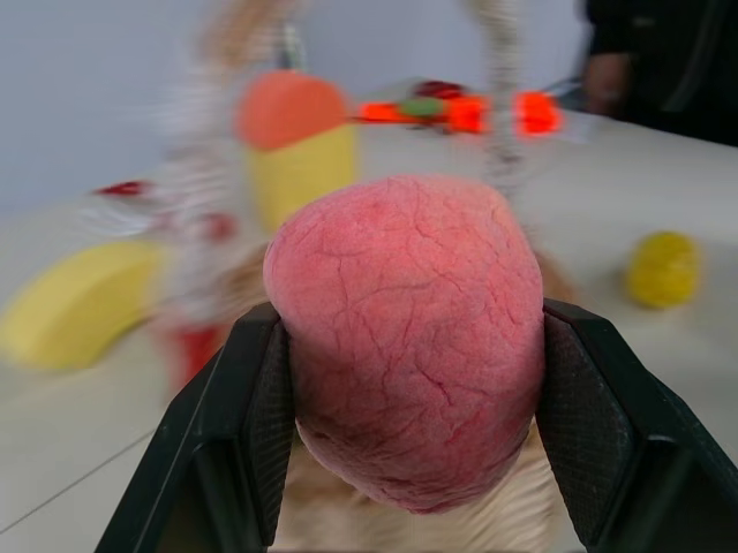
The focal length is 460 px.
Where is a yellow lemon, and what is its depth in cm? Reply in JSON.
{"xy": [663, 267], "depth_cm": 32.9}
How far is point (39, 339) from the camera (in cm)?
30.7
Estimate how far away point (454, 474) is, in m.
0.080
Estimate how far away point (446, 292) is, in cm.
7.7
